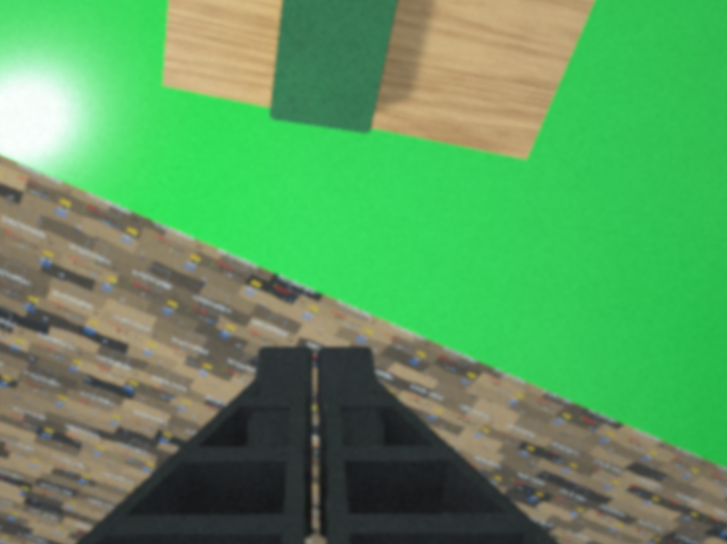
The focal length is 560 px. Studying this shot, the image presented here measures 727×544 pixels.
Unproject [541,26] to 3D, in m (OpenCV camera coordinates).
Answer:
(0.114, -0.158, 0.352)

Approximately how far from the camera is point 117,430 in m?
1.966

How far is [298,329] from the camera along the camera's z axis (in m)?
1.722

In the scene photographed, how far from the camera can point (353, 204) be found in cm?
42.4

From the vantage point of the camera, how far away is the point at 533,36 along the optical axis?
0.356m

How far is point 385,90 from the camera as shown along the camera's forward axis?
37.1 centimetres

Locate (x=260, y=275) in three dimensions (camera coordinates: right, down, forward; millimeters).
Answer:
(-301, 8, 1598)

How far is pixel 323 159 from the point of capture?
400mm

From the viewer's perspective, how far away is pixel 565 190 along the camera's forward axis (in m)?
0.425

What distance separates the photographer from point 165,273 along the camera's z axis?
158.1 centimetres

